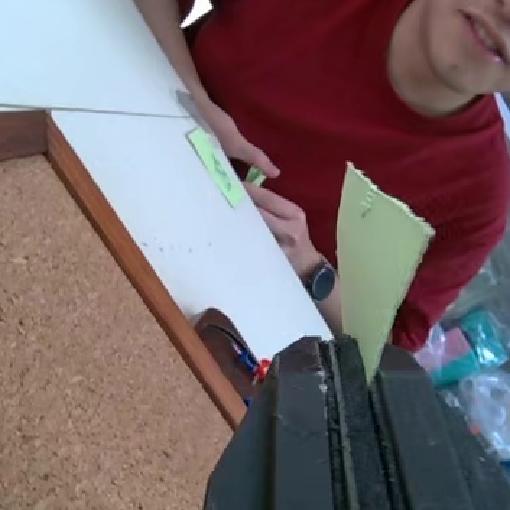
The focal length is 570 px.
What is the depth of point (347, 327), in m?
0.095
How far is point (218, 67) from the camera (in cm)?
63.7
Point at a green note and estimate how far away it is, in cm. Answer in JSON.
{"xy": [207, 149], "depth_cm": 56.8}
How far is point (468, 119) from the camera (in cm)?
66.1
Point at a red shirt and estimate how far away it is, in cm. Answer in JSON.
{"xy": [291, 48], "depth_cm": 61.6}
